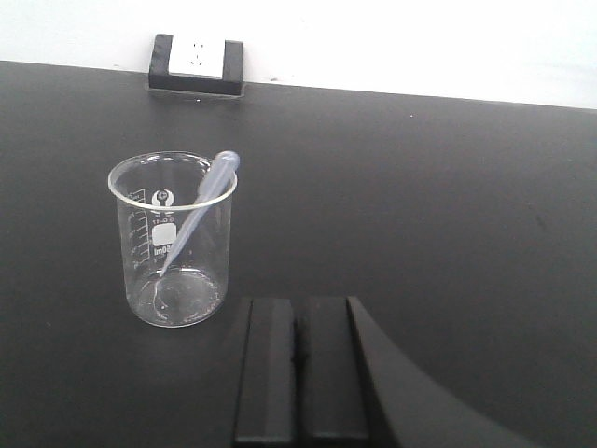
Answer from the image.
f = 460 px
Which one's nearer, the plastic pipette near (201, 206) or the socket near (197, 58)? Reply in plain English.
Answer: In the depth comparison of the plastic pipette near (201, 206) and the socket near (197, 58), the closer one is the plastic pipette.
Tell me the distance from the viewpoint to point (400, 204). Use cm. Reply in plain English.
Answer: In this image, the depth of point (400, 204) is roughly 48.0 centimeters.
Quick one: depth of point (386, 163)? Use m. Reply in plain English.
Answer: Looking through the camera, point (386, 163) is about 0.570 meters away.
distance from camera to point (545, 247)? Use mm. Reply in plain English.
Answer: Point (545, 247) has a depth from the camera of 437 millimeters.
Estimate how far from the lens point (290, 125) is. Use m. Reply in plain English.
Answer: Point (290, 125) is at a depth of 0.658 meters.
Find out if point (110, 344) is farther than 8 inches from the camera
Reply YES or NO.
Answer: YES
